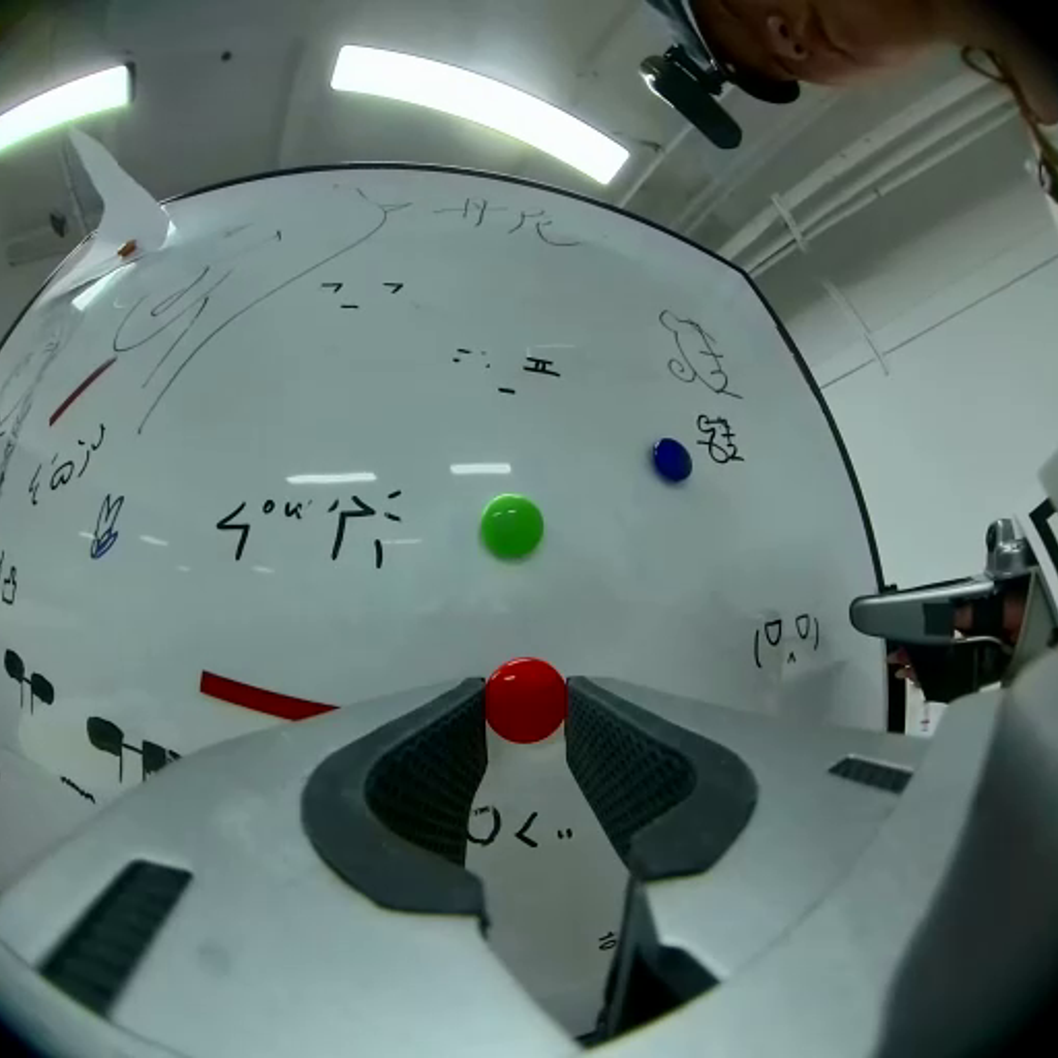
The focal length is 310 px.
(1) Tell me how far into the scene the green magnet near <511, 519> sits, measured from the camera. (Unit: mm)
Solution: around 143 millimetres
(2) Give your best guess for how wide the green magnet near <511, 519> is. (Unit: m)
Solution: around 0.028 metres
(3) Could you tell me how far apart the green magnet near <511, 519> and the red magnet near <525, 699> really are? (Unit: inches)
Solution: around 3.0 inches
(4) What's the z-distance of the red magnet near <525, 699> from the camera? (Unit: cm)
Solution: around 10.9 centimetres
